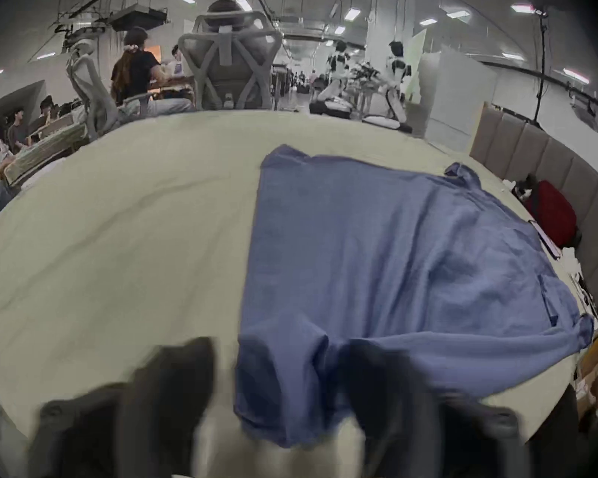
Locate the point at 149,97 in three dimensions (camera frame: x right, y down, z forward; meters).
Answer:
(-0.971, -0.988, 0.983)

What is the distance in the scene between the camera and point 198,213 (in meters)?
0.21

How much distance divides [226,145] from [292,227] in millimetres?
305

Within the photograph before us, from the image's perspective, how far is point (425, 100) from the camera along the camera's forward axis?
95.22 inches

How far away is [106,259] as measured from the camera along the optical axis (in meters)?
0.15

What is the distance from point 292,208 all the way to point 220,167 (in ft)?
0.54

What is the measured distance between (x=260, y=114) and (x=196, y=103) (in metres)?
0.59

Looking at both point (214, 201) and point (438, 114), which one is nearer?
point (214, 201)

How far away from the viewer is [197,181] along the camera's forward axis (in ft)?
0.89

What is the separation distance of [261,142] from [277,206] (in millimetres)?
276

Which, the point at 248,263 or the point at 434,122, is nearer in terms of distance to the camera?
the point at 248,263

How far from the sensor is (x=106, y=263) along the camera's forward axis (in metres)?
0.14

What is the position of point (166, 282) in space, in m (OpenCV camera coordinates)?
(-0.103, 0.034, 0.142)

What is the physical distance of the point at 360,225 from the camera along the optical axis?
22.2cm

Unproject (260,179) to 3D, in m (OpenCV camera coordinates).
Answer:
(-0.053, -0.085, 0.287)

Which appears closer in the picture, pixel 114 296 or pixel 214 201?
pixel 114 296

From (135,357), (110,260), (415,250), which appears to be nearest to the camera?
(135,357)

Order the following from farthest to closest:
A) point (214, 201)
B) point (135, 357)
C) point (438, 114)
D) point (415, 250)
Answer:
1. point (438, 114)
2. point (214, 201)
3. point (415, 250)
4. point (135, 357)

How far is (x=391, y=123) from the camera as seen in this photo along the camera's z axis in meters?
2.47

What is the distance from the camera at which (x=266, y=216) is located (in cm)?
22.0

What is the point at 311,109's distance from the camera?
10.474 feet

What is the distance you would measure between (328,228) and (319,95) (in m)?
3.88

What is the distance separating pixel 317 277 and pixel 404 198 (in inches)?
7.93
